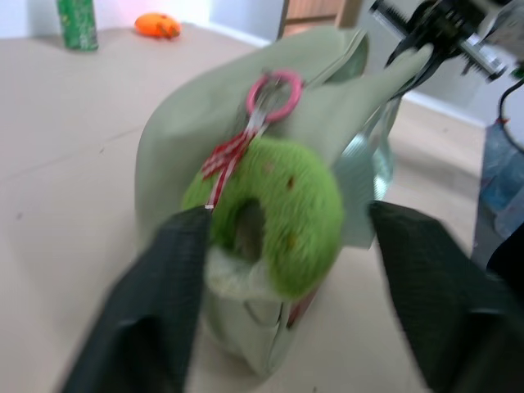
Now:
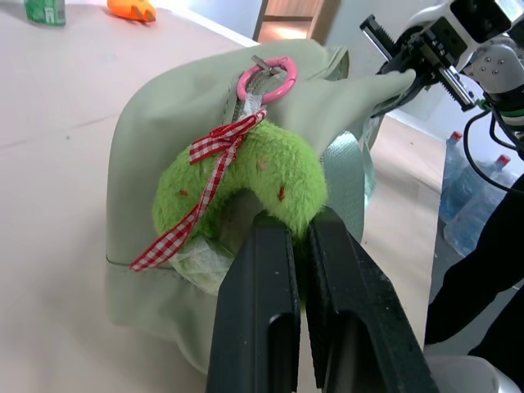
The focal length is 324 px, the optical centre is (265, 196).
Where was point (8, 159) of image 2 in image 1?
[49, 173]
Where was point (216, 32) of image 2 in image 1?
[238, 39]
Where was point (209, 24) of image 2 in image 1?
[231, 33]
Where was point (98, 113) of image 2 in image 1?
[128, 126]
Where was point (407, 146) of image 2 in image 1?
[440, 133]
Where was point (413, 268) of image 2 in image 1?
hidden
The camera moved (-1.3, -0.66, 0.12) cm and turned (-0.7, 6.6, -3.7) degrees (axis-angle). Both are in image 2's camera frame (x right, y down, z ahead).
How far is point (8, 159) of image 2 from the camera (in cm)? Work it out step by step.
In image 1: (49, 173)
Lens distortion: too large to triangulate
Estimated depth ≈ 25.8 cm
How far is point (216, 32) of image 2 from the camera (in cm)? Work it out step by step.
In image 1: (238, 39)
Lens distortion: small
With the camera's turn undone = (238, 39) rotated by (0.7, -6.6, 3.7) degrees = (210, 29)
Parallax in x = 210 - 216 = -6 px, too small to triangulate
Estimated depth ≈ 80.8 cm
